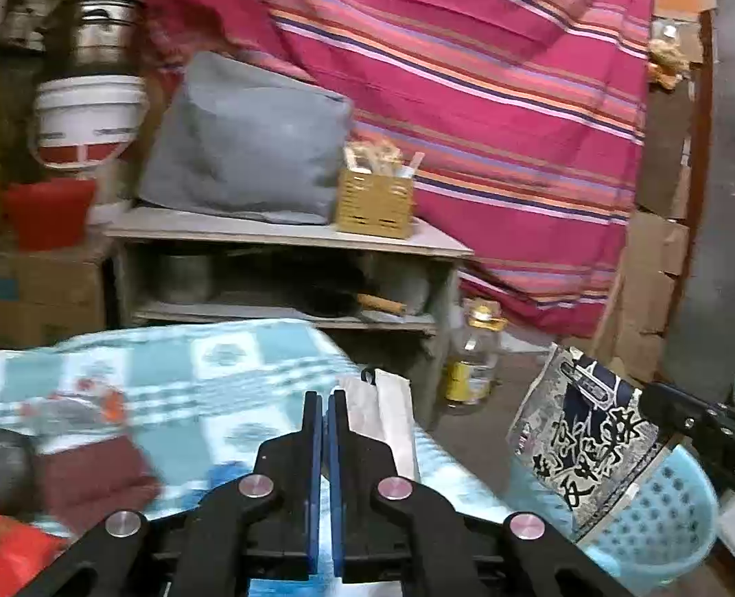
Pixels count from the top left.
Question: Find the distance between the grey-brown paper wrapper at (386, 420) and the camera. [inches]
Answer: 6.2 inches

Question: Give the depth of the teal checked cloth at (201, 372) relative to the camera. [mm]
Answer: 449 millimeters

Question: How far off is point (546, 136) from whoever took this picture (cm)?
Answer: 125.4 centimeters

